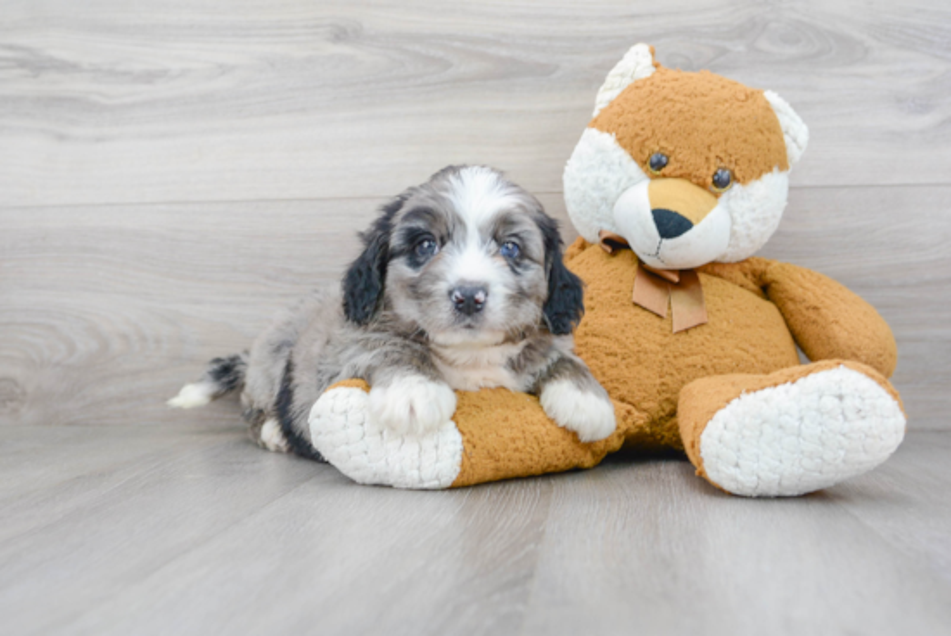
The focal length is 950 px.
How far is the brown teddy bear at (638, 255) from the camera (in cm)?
57.7
